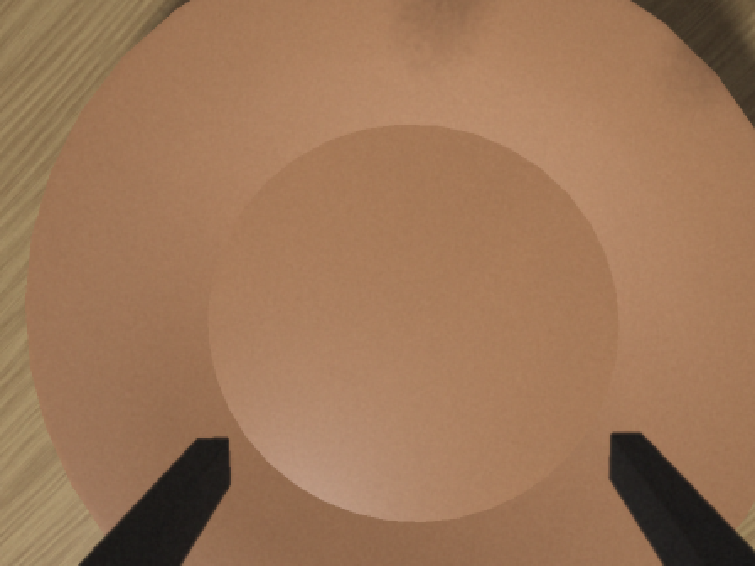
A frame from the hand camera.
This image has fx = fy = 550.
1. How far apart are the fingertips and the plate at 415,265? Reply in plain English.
9.5 centimetres.
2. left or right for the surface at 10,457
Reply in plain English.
Left, that's it.
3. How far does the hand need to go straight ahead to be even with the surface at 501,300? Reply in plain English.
It's 9.0 centimetres.
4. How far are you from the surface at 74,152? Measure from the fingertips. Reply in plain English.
15.2 centimetres from the fingertips.
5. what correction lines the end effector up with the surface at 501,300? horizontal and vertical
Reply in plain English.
I'd say 2.9 centimetres to the right and 1.2 centimetres up.
